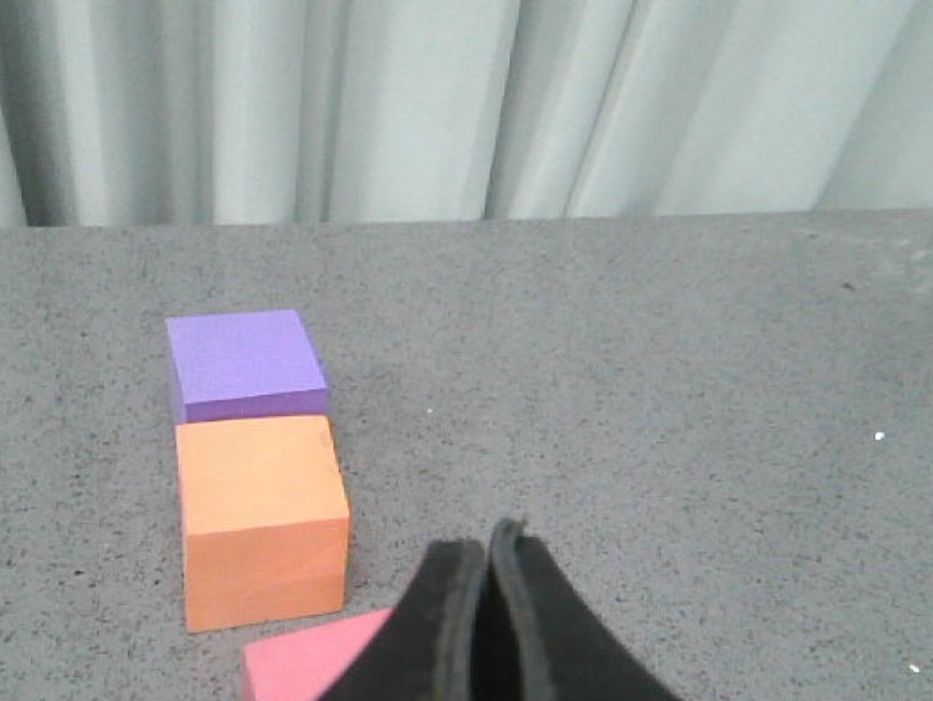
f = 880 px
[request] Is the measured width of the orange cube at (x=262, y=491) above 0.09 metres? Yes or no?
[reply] No
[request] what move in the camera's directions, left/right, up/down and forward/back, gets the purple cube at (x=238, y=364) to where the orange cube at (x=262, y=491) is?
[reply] Right 0.024 metres, then down 0.050 metres, then back 0.054 metres
